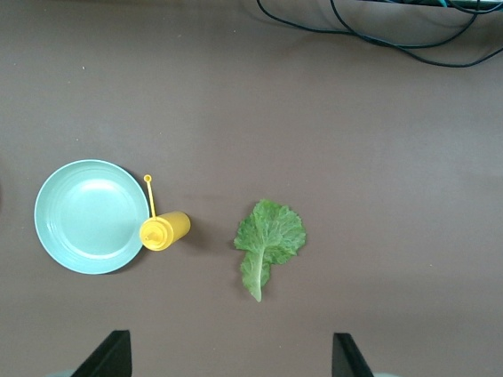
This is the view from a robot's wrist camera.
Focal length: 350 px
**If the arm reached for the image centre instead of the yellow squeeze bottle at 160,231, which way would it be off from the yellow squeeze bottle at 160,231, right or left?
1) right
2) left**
1

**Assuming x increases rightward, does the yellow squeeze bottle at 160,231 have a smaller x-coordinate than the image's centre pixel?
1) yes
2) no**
1

